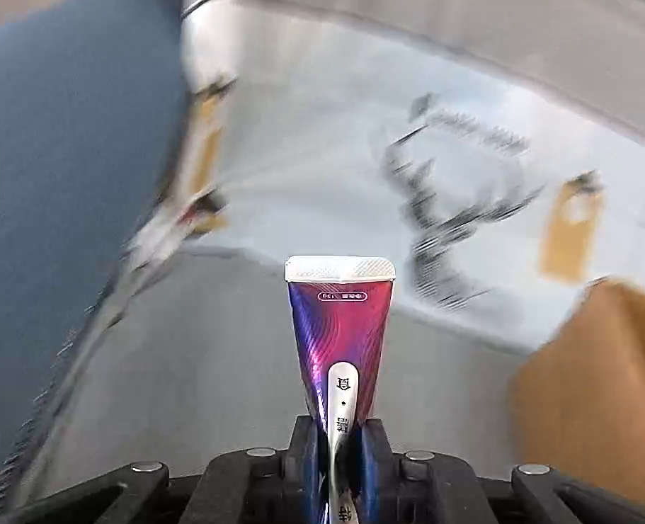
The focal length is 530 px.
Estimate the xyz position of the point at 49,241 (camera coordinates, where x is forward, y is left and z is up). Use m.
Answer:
(0.242, 0.138, 0.013)

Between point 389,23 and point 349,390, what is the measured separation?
46.2 cm

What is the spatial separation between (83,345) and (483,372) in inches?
12.82

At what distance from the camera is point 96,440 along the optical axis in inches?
11.04

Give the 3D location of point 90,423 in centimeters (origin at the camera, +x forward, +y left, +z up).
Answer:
(28.8, 14.3, -9.6)

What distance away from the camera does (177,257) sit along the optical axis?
0.441m

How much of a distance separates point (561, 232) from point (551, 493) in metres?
0.542

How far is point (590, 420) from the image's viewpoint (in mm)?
305

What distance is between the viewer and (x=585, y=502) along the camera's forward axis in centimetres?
7.7

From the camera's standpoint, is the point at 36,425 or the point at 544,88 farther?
the point at 544,88

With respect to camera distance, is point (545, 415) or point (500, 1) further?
point (500, 1)

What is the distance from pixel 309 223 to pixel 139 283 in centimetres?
19.8

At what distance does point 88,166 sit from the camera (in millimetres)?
282

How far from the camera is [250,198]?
536 mm

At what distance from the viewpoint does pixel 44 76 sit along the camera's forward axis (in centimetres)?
27.8

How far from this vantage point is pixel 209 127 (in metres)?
0.436

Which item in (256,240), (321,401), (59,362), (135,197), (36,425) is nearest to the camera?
(321,401)
